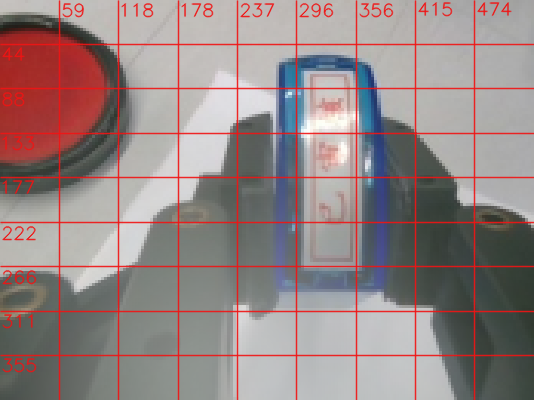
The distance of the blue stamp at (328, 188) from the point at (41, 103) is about 11.6cm.
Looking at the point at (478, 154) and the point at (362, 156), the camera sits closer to the point at (362, 156).
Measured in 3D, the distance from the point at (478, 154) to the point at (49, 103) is 17.3cm.
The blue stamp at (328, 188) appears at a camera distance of 9.5cm.
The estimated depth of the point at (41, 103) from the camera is 15.7cm.
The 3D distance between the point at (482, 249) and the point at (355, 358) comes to 9.1cm.
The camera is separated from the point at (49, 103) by 15.7cm.
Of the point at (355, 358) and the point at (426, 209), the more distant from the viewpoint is the point at (355, 358).
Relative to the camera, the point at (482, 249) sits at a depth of 7.0cm.
